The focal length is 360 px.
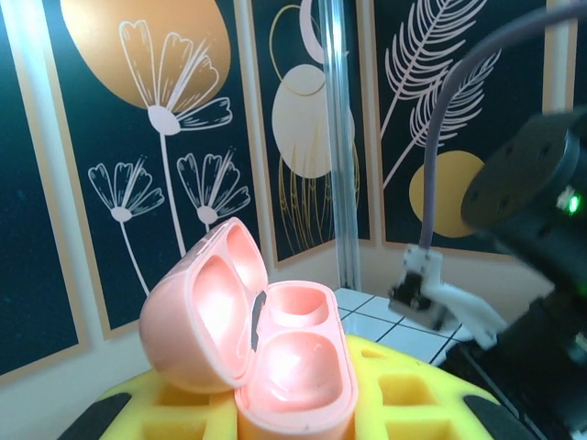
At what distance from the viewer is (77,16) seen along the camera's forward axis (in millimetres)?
470

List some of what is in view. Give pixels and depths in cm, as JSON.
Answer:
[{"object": "pale pink charging case", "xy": [292, 362], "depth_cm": 7.4}]

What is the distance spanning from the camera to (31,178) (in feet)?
1.46

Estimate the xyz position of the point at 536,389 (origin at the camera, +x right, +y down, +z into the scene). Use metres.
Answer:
(0.124, 0.085, 0.182)

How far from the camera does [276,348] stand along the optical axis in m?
0.07

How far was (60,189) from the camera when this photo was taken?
469mm

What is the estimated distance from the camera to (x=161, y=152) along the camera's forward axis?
569mm

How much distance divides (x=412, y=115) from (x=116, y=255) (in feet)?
2.06

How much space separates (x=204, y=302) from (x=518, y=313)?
0.80 metres

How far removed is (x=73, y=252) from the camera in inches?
19.12

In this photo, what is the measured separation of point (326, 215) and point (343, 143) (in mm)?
180

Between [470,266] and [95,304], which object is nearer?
[95,304]

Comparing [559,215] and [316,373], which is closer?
[316,373]

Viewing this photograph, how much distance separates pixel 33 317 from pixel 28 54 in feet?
1.07

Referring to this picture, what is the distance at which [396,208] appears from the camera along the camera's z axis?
0.84m

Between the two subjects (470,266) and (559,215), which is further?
(470,266)

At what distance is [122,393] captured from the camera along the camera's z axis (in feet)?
0.21

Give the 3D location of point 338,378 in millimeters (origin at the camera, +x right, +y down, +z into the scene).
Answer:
(9, 28, 66)
